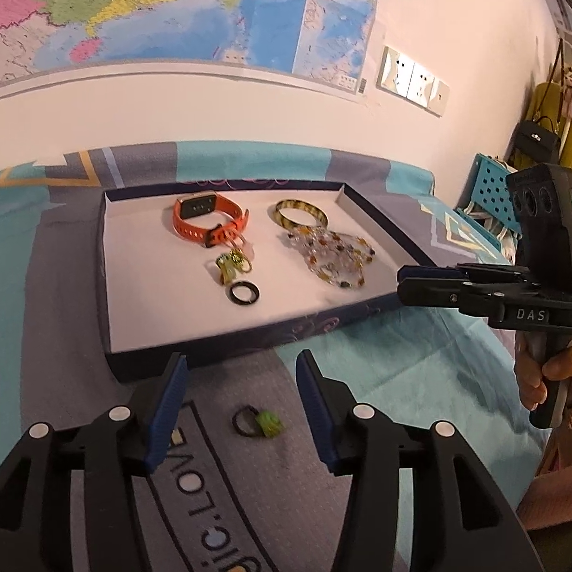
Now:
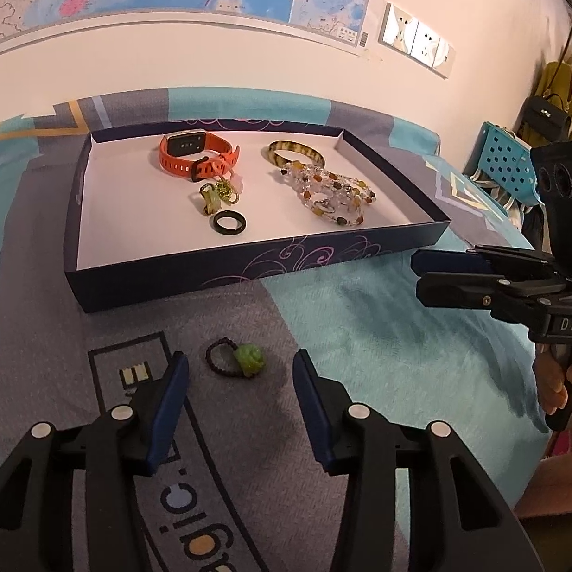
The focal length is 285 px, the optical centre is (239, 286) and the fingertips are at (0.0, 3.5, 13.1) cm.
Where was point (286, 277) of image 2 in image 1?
[297, 345]
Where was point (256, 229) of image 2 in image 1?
[268, 300]
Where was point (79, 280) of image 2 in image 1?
[116, 359]
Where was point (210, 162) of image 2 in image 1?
[223, 229]
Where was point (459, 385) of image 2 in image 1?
[453, 416]
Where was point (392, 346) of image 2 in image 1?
[391, 401]
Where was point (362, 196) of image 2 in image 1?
[362, 256]
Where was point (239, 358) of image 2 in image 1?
[260, 422]
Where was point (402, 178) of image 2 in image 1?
[399, 232]
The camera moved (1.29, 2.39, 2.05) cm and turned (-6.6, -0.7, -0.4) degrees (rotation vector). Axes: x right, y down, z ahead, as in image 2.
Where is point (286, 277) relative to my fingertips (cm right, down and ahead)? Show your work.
In image 1: (297, 345)
Lens distortion: small
With the camera's turn undone = (297, 345) rotated by (6.6, 0.7, 0.4) degrees = (299, 312)
Parallax in y = 312 - 277 = 35 px
Pixels from centre = 312 - 286 = 26 px
Depth = (focal length × move down - pixels from centre × move ahead) / parallax = (285 × 2.39 - 26 × 2.05) / 35 = (681.15 - 53.3) / 35 = 627.85 / 35 = 17.9 cm
Right of the camera = (x - centre x) × depth / focal length = (286 - 239) × 17.9 / 285 = 3.0 cm
Down from the camera = (y - centre y) × depth / focal length = (277 - 286) × 17.9 / 285 = -0.6 cm
Offset = (right, down, depth) - fingertips = (3.0, -0.6, 17.9) - (0.0, 3.5, 13.1) = (3.0, -4.1, 4.8) cm
Would the fingertips close on that exact spot? no
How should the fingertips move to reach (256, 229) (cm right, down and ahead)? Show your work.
In image 1: (268, 300)
Lens distortion: small
With the camera's turn undone = (268, 300) rotated by (6.6, 0.7, 0.4) degrees = (272, 267)
Parallax in y = 267 - 229 = 38 px
Pixels from centre = 267 - 286 = -19 px
Depth = (focal length × move down - pixels from centre × move ahead) / parallax = (285 × 2.39 - (-19) × 2.05) / 38 = (681.15 - (-38.95)) / 38 = 720.1 / 38 = 18.9 cm
Right of the camera = (x - centre x) × depth / focal length = (256 - 239) × 18.9 / 285 = 1.1 cm
Down from the camera = (y - centre y) × depth / focal length = (229 - 286) × 18.9 / 285 = -3.8 cm
Offset = (right, down, depth) - fingertips = (1.1, -3.8, 18.9) - (0.0, 3.5, 13.1) = (1.1, -7.3, 5.8) cm
Would the fingertips close on that exact spot? no
